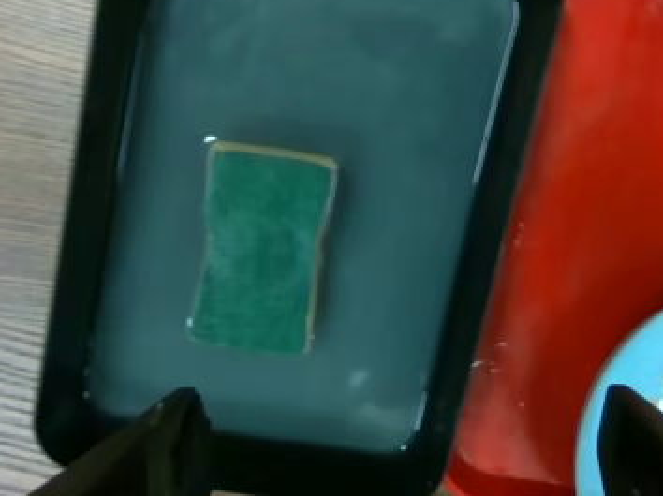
### Before the grasp: does the green sponge fit within a 2 cm grip aperture? Yes or no?
No

### Tell me how long the green sponge is, end to end. Use cm.
9.3 cm

### From this vantage point, how far off is the green sponge in cm?
27.2 cm

